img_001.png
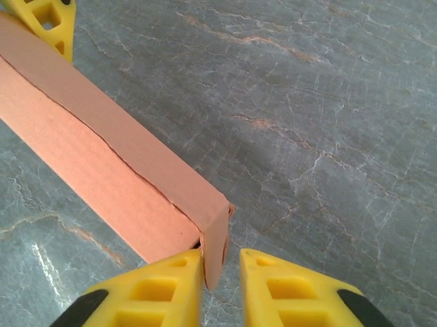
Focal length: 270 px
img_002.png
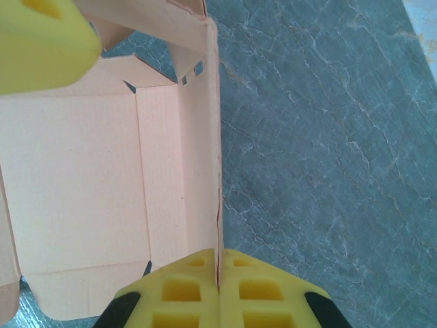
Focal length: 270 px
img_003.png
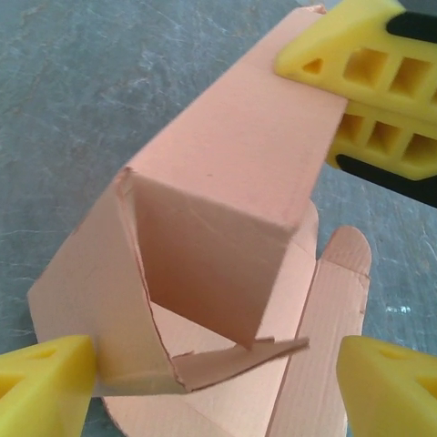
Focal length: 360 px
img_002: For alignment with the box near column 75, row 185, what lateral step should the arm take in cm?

left by 11.0 cm

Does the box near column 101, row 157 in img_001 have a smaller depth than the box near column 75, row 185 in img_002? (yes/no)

yes

